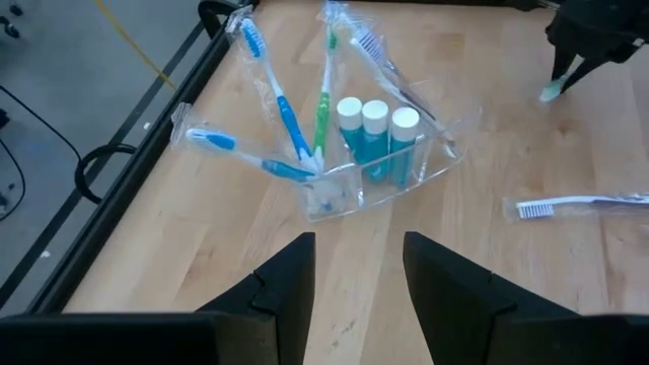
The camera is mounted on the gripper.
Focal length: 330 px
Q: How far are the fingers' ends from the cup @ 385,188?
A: 24.8 cm away.
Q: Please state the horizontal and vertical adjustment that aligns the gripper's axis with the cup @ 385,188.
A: It's 5.2 cm right and 6.6 cm down in the gripper's frame.
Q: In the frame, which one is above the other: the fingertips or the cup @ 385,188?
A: In the frame, the cup @ 385,188 is above the fingertips.
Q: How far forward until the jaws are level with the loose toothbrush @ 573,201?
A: It's 19.3 cm.
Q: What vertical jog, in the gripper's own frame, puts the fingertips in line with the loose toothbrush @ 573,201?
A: It's 6.5 cm down.
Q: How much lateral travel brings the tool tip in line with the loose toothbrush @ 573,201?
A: That's 22.6 cm right.
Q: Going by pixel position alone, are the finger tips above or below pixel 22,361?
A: The finger tips appear above pixel 22,361 in the picture.
